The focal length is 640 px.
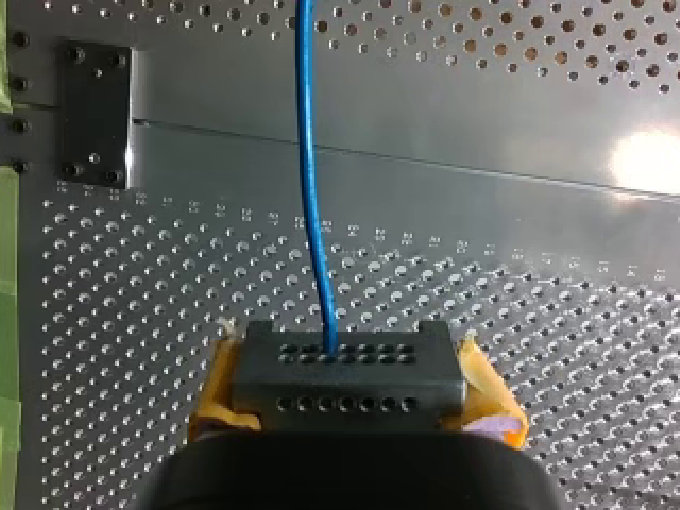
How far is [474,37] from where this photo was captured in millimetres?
430

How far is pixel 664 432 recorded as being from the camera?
1.593 ft

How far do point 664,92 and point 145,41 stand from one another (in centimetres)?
35.2

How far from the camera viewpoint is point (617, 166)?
44.2cm

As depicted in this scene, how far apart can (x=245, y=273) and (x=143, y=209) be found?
8.9cm

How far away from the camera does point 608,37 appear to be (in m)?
0.423

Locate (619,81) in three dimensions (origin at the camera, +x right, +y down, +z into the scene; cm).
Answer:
(18.5, -11.4, 42.9)

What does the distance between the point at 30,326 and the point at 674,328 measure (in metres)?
0.492

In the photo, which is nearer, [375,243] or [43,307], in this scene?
[375,243]

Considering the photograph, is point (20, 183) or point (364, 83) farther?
point (20, 183)

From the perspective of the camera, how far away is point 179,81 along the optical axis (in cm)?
45.4

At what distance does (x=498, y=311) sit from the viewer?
0.474 meters

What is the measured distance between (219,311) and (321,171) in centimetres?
13.5

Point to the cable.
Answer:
(309, 158)

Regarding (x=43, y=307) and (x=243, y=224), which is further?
(x=43, y=307)

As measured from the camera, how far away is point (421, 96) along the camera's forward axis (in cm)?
44.2

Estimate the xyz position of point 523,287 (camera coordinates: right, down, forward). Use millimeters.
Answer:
(134, 24, 468)

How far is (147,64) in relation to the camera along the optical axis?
45.4 centimetres
